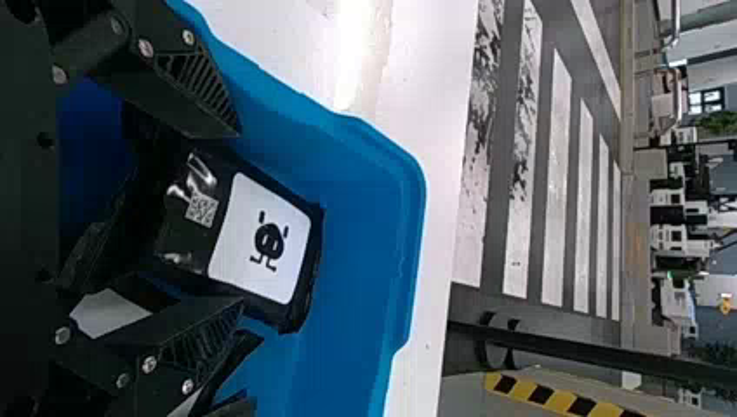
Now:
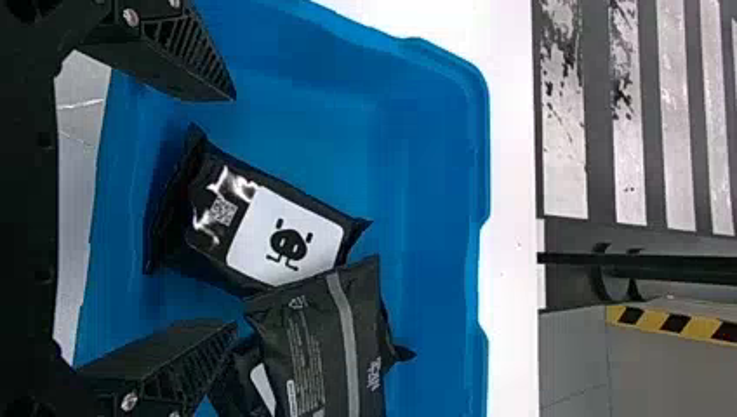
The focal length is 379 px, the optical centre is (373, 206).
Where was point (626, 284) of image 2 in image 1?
[504, 353]
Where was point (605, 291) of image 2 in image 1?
[486, 357]
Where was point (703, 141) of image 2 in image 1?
[574, 229]
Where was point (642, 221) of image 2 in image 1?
[522, 294]
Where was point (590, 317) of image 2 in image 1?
[471, 383]
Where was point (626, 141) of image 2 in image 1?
[518, 220]
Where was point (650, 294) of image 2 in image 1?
[522, 364]
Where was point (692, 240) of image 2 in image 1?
[558, 315]
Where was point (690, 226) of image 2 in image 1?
[558, 302]
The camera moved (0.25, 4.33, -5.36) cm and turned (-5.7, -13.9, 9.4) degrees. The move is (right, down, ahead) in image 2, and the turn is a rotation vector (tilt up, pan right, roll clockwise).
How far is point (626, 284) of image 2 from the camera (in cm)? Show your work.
Same point in image 1: (504, 353)
Lens distortion: small
With the camera's turn undone = (504, 353) rotated by (5.7, 13.9, -9.4) degrees = (635, 294)
Parallax in y = 294 - 284 = 10 px
Pixels from centre = 294 - 206 = 88 px
Depth = (focal length · move down - pixels from centre · move ahead) / parallax = (379 · 4.33 - 88 · (-5.36)) / 10 = (1641.07 - (-471.68)) / 10 = 2112.75 / 10 = 211.3 cm
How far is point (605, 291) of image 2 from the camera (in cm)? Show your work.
Same point in image 1: (486, 357)
Lens distortion: small
With the camera's turn undone = (486, 357) rotated by (5.7, 13.9, -9.4) degrees = (613, 300)
Parallax in y = 300 - 291 = 9 px, too small to triangulate
Estimated depth ≈ 197.5 cm
